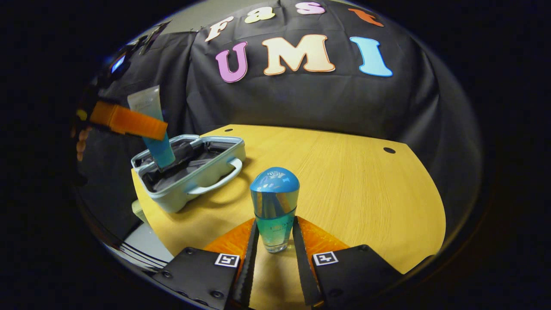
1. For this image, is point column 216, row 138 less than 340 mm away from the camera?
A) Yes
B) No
B) No
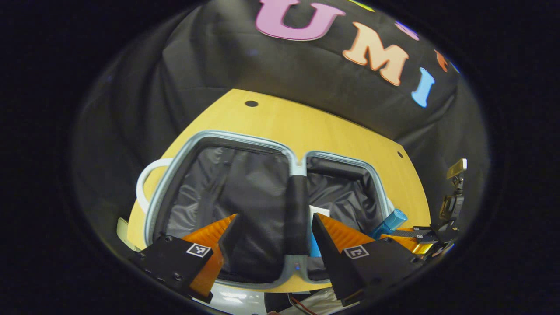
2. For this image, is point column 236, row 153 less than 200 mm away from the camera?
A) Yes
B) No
B) No
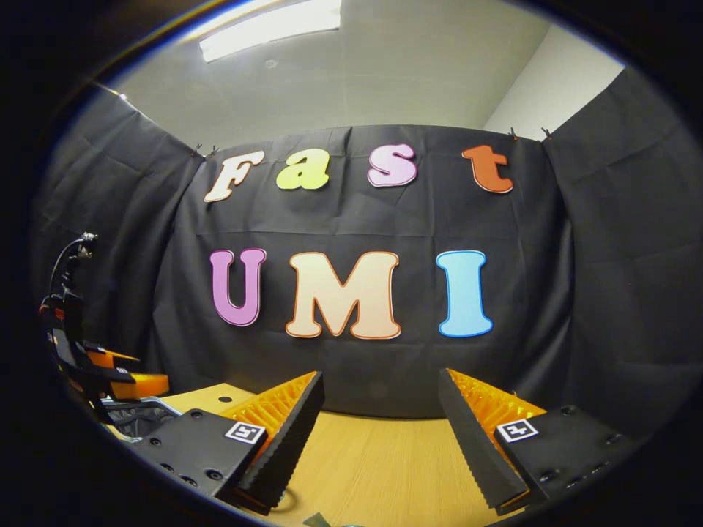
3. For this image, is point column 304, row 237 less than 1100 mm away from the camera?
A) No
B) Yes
B) Yes
